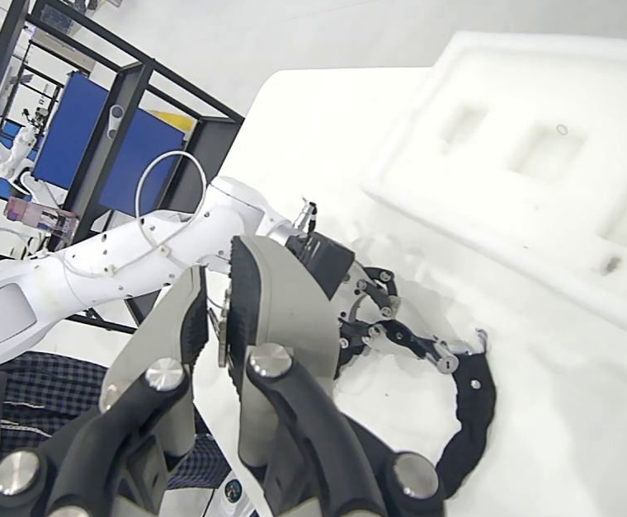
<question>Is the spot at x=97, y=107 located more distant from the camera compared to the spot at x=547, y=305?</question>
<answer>Yes.</answer>
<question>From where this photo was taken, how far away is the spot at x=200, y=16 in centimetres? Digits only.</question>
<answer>291.1</answer>
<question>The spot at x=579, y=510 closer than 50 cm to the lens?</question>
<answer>Yes.</answer>
